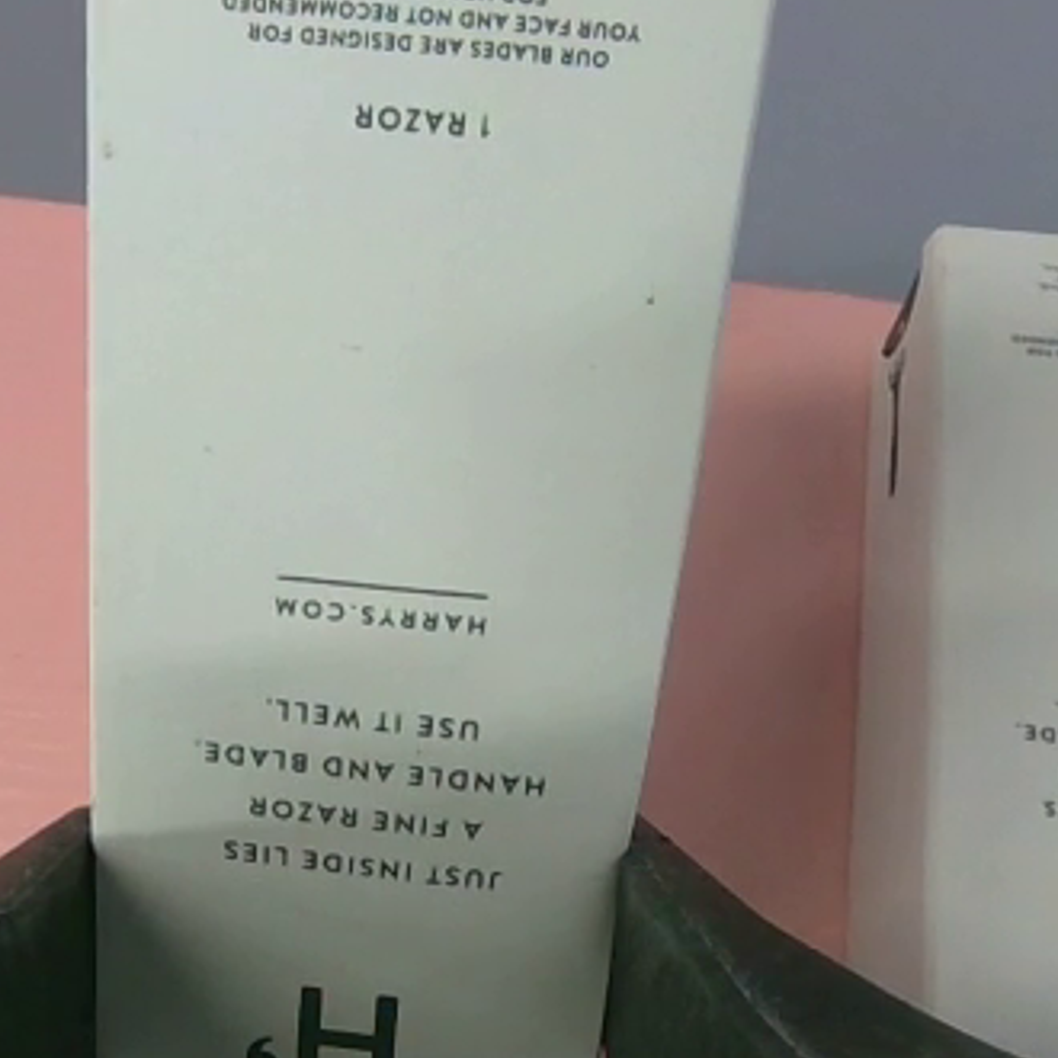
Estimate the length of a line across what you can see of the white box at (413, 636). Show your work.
Physical span ~ 5.5 cm
Edges: (94, 636), (665, 636)
Span in pixels = 665 - 94 = 571 px
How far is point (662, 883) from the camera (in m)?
0.116
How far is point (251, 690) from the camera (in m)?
0.123
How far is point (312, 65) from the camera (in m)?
0.103
